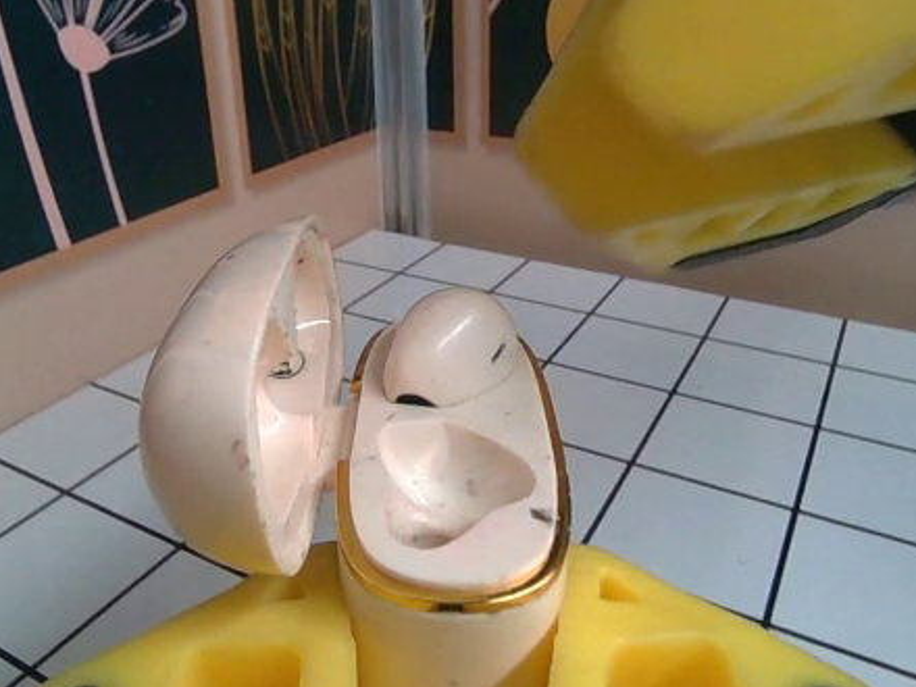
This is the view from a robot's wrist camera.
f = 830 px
Q: Imagine sliding the seated earbud at 456,346 to where the domed hinged lid at 238,409 is: how far left/right, up/down and forward/back does it go, by the camera's axes?
A: Left by 1.8 centimetres, down by 0.4 centimetres and back by 2.7 centimetres.
Q: I'm curious, is the seated earbud wider than 3 centimetres?
A: No.
